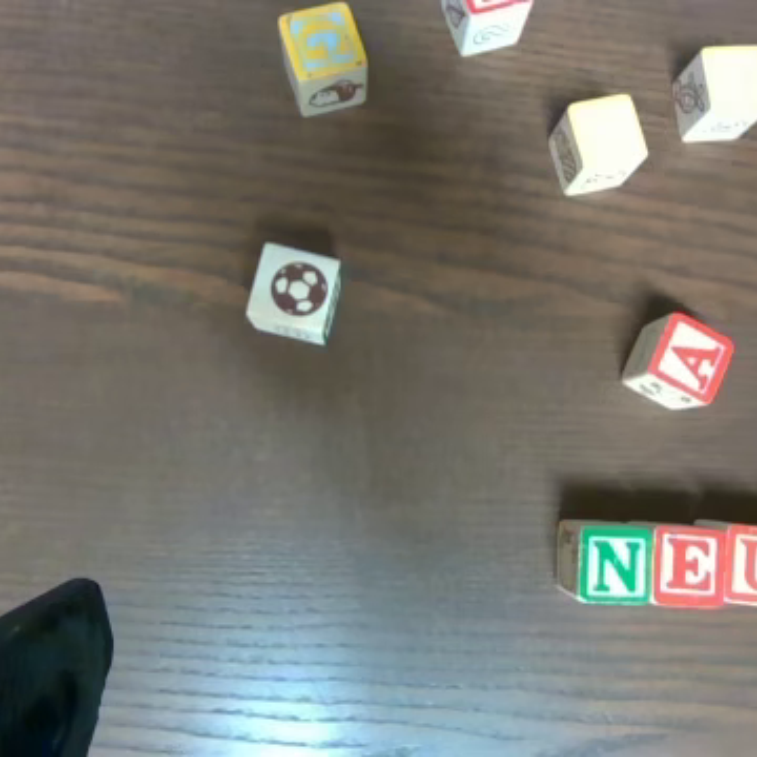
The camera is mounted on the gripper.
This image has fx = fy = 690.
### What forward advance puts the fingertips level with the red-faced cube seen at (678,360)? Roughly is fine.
18 cm

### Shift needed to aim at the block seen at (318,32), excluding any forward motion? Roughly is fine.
Left: 5 cm and up: 8 cm

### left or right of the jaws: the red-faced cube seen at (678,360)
Right

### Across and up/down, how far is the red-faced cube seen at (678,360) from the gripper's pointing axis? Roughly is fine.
Right: 10 cm and down: 4 cm

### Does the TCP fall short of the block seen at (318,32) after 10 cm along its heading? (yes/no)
Yes

